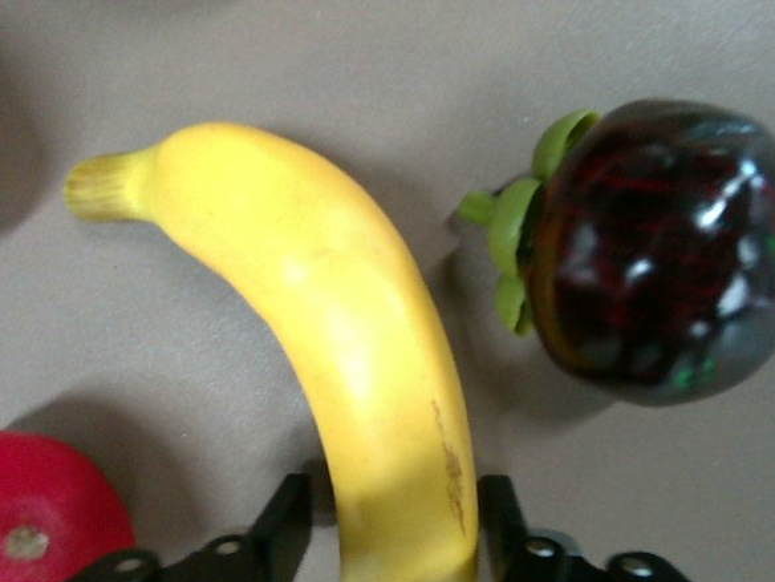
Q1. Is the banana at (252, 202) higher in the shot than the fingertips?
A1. yes

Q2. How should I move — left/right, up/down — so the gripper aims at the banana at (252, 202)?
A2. left: 2.8 centimeters; up: 9.3 centimeters

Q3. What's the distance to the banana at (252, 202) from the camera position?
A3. 11.3 centimeters

